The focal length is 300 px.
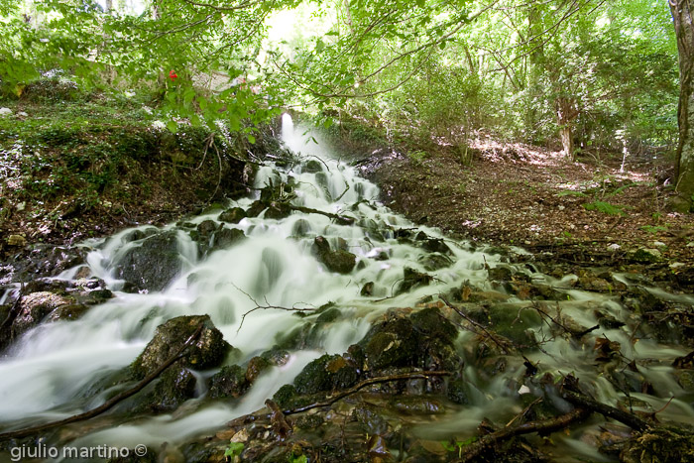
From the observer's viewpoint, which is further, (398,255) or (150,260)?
(398,255)

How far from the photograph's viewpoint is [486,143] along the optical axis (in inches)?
500

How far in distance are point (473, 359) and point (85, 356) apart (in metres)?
4.24

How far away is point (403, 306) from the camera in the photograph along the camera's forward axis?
387 cm

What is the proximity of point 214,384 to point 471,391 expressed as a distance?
2.23 meters

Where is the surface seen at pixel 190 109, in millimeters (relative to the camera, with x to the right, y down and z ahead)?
(-1198, -935, 2328)

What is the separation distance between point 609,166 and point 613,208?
941 cm

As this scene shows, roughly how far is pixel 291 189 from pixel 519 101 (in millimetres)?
8827

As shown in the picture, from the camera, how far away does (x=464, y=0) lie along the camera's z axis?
2.74m

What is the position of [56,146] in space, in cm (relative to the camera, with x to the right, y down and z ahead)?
(-581, -170, 606)

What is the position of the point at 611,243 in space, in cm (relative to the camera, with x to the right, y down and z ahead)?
(448, 20, 514)

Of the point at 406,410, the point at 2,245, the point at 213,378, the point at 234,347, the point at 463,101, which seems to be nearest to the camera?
the point at 406,410

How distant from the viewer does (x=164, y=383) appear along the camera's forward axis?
272cm

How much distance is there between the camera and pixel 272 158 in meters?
11.2

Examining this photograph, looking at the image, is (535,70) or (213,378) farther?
(535,70)

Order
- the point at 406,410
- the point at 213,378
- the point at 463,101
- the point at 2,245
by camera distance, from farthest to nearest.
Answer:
1. the point at 463,101
2. the point at 2,245
3. the point at 213,378
4. the point at 406,410

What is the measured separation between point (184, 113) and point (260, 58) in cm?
2240

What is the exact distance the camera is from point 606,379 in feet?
7.79

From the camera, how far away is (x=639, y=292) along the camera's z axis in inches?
137

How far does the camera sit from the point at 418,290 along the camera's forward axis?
4492 millimetres

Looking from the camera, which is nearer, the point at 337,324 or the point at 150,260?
the point at 337,324

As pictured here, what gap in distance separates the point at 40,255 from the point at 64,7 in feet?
11.9

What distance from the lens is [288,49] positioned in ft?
80.4
